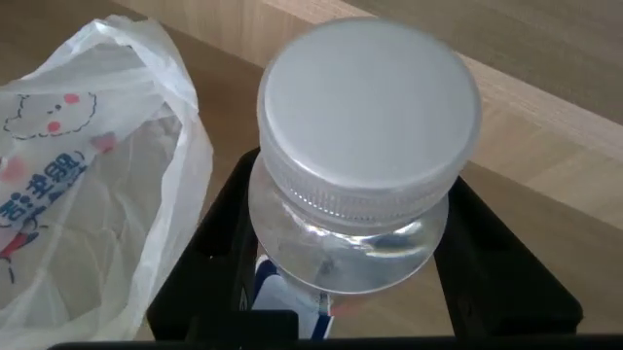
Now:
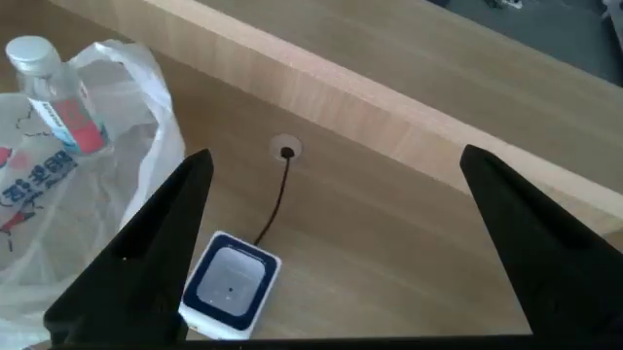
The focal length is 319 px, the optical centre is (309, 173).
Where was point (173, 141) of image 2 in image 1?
[200, 146]
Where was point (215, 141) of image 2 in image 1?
[244, 137]
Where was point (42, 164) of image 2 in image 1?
[42, 172]
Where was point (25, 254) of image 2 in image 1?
[30, 285]
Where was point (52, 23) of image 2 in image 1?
out of view
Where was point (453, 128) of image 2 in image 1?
[603, 137]
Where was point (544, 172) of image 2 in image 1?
out of view
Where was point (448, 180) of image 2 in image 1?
[515, 177]
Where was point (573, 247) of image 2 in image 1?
on the gripper
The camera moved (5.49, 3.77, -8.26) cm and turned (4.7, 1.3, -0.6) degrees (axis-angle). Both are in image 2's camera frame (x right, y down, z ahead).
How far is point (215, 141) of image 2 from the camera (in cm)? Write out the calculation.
Same point in image 1: (244, 137)
Lens distortion: small
Without the rotation = (244, 137) rotated by (-4.7, -1.3, 0.6) degrees = (237, 162)
Disparity in x = 237 - 215 = 22 px
Pixels from centre = 237 - 309 = -72 px
Depth = (focal length · move right - pixels from centre · move ahead) / disparity = (319 · 5.49 - (-72) · (-8.26)) / 22 = (1751.31 - 594.72) / 22 = 1156.59 / 22 = 52.6 cm
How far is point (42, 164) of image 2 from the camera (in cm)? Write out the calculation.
Same point in image 1: (42, 172)
Lens distortion: small
Without the rotation = (42, 172) rotated by (-4.7, -1.3, 0.6) degrees = (29, 196)
Disparity in y = 196 - 164 = 32 px
Pixels from centre = 196 - 173 = 23 px
Depth = (focal length · move down - pixels from centre · move ahead) / disparity = (319 · 3.77 - 23 · (-8.26)) / 32 = (1202.63 - (-189.98)) / 32 = 1392.61 / 32 = 43.5 cm
